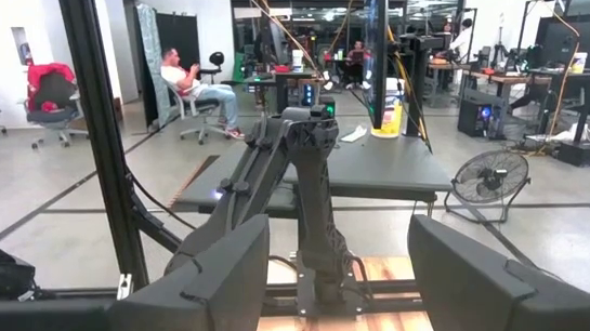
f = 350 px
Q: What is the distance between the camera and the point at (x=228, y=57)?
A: 5.65 m.
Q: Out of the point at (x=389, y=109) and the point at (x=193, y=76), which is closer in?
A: The point at (x=389, y=109).
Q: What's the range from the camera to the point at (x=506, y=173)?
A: 2.57 m.
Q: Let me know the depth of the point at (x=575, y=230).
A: 2.53 m.
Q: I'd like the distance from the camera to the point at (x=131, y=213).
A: 0.60 m.
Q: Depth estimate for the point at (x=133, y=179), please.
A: 0.61 m.
